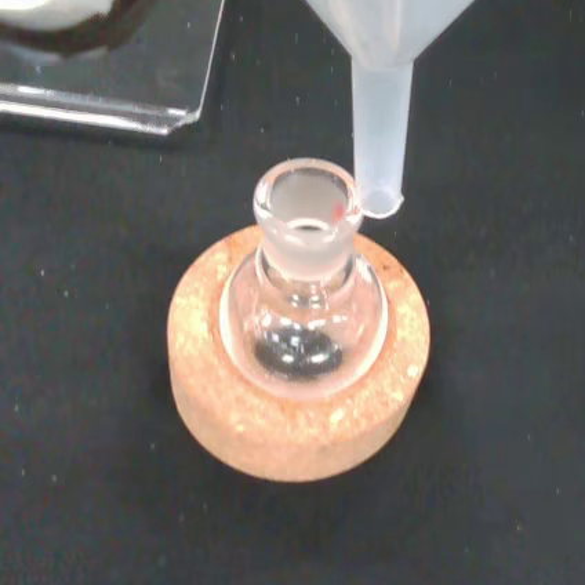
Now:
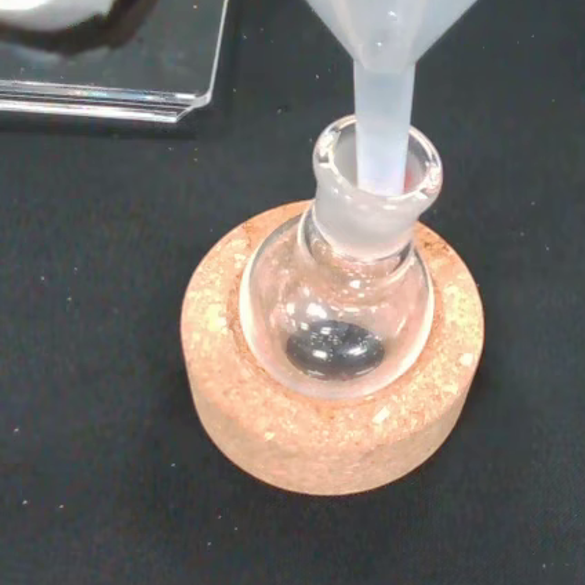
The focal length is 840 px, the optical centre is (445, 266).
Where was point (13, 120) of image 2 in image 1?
[18, 124]
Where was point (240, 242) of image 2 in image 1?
[223, 255]
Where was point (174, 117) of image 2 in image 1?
[165, 130]
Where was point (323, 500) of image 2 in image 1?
[282, 485]
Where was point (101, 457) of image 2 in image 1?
[90, 437]
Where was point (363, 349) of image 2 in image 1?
[325, 357]
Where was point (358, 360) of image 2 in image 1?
[319, 366]
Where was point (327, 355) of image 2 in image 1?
[293, 360]
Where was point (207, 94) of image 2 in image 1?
[197, 111]
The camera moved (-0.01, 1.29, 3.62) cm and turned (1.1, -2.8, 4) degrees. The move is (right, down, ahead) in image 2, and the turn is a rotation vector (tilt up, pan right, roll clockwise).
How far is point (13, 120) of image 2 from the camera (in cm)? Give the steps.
Same point in image 1: (18, 124)
Lens distortion: small
Without the rotation = (18, 124) rotated by (-1.1, 2.8, -4) degrees = (61, 172)
Parallax in y = 172 − 120 = 52 px
Pixels from centre = 172 − 266 = -94 px
Depth = (focal length × move down − pixels from centre × move ahead) / parallax = (840 × 1.29 − (-94) × 3.62) / 52 = (1083.6 − (-340.28)) / 52 = 1423.88 / 52 = 27.4 cm
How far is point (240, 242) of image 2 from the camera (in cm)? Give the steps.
Same point in image 1: (223, 255)
Lens distortion: small
Without the rotation = (223, 255) rotated by (-1.1, 2.8, -4) degrees = (267, 285)
Parallax in y = 285 − 242 = 43 px
Pixels from centre = 285 − 266 = 19 px
Depth = (focal length × move down − pixels from centre × move ahead) / parallax = (840 × 1.29 − 19 × 3.62) / 43 = (1083.6 − 68.78) / 43 = 1014.82 / 43 = 23.6 cm
